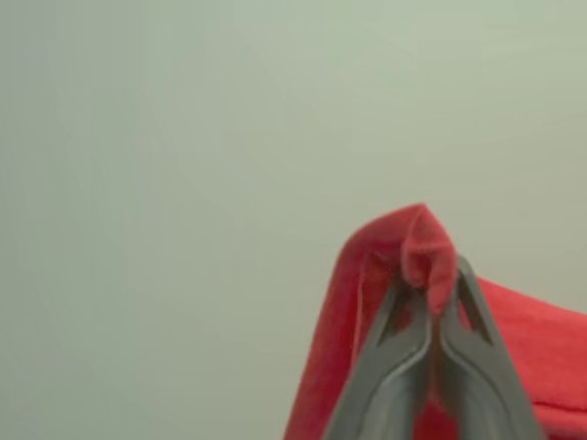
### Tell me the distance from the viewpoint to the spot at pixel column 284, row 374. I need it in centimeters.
41.9 centimeters.

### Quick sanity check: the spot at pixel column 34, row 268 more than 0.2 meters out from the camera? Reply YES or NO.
YES.

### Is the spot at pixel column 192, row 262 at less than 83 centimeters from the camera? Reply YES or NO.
YES.

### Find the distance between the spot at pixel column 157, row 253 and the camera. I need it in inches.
17.1 inches.

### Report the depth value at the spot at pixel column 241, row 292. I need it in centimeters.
42.6 centimeters.

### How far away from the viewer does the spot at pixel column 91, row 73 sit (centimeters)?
44.5 centimeters.

